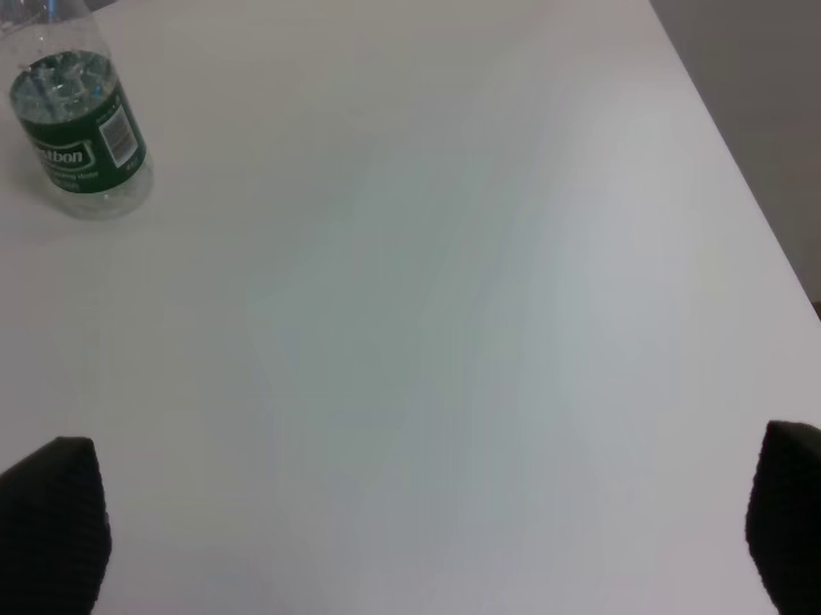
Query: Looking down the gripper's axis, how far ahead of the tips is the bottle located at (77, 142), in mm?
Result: 318
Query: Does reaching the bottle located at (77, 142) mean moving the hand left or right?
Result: left
